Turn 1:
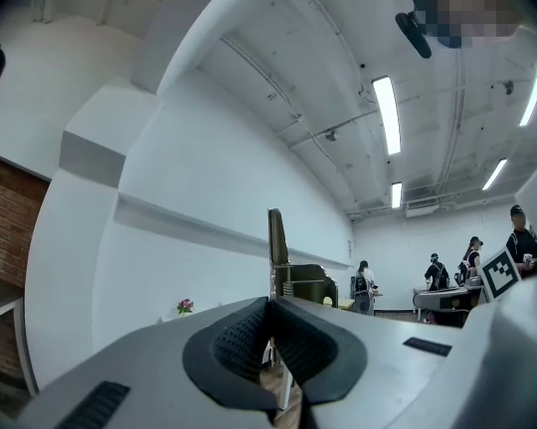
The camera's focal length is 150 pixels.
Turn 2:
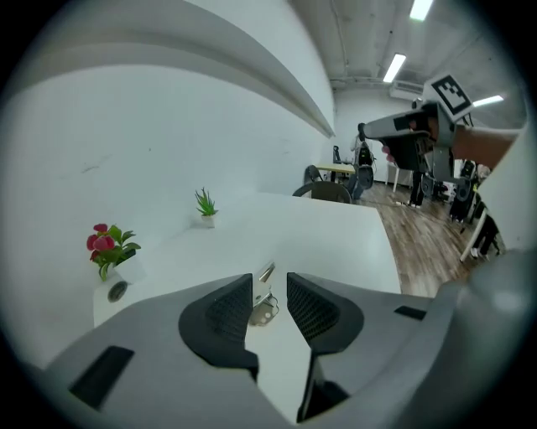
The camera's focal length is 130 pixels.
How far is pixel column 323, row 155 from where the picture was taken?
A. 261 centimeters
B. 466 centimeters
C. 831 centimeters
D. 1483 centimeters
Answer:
A. 261 centimeters
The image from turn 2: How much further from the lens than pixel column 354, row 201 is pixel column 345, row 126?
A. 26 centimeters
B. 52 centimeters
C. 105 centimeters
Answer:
C. 105 centimeters
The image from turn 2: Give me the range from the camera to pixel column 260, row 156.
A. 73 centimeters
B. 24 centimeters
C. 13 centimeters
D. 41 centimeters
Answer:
A. 73 centimeters
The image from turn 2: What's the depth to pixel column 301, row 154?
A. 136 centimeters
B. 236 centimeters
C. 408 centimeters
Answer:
A. 136 centimeters
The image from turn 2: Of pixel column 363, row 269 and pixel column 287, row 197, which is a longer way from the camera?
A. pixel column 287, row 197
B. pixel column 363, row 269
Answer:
A. pixel column 287, row 197
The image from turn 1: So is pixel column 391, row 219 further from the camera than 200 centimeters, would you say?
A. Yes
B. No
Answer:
A. Yes
